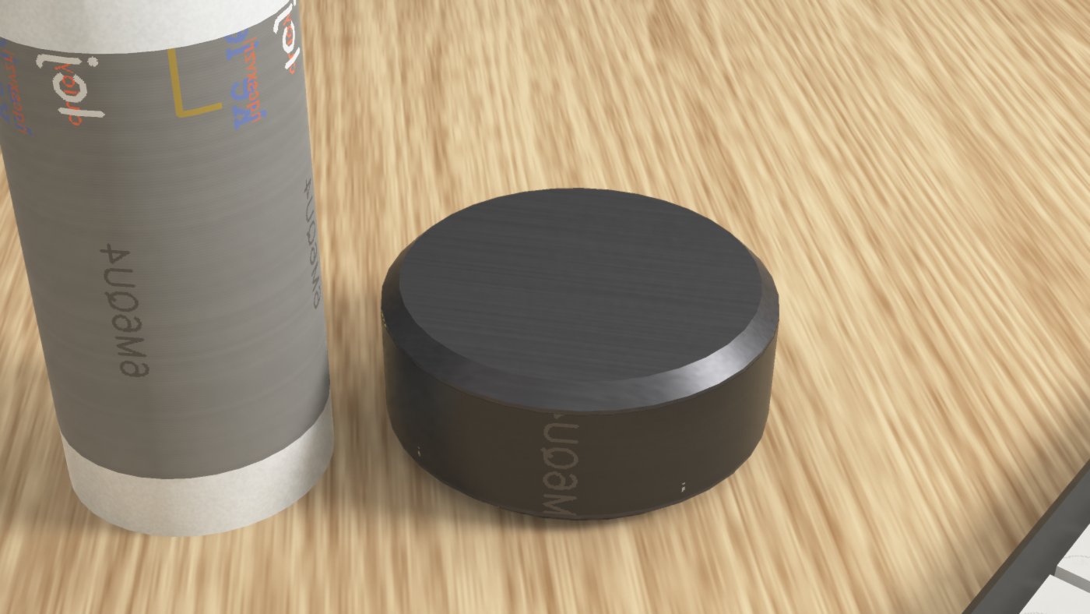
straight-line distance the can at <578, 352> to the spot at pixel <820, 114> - 7.8in.
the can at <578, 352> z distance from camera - 11.8in.
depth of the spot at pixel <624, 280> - 12.7in.
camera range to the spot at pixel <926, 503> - 12.4in.
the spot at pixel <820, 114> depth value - 18.5in.
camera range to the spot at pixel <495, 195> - 16.7in.
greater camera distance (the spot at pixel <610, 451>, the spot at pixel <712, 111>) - The spot at pixel <712, 111>.
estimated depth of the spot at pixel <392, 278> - 12.8in.
